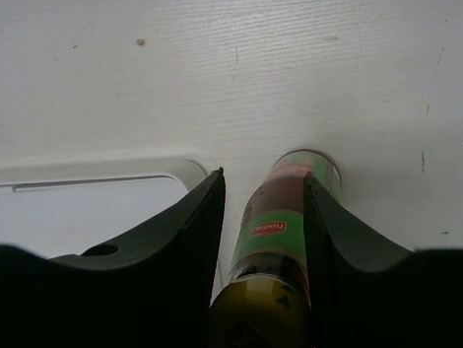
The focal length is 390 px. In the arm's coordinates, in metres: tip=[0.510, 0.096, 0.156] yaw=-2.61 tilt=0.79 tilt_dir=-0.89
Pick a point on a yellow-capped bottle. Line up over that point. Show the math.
Yellow-capped bottle: pixel (261, 313)
Going straight down, the gripper lands at: (299, 139)
Gap right in the picture: about 0.008 m (measured parallel to the ground, though from here the point appears left of the landing spot)
Gap up in the picture: about -0.026 m
Picture right, in the arm's axes = (cos(yaw), sin(yaw)) = (cos(-2.61), sin(-2.61)) = (-0.862, -0.507)
Picture up, in the arm's axes = (-sin(yaw), cos(yaw)) = (0.507, -0.862)
Move = gap right * picture right + gap up * picture up = 0.008 * (-0.862, -0.507) + (-0.026) * (0.507, -0.862) = (-0.020, 0.018) m
New position = tip + move = (0.510, 0.096) + (-0.020, 0.018) = (0.490, 0.114) m
Distance to move = sqrt((-0.020)^2 + 0.018^2) = 0.027 m
Lined up before moving (within 0.02 m)? 0.027 >= 0.02, so no
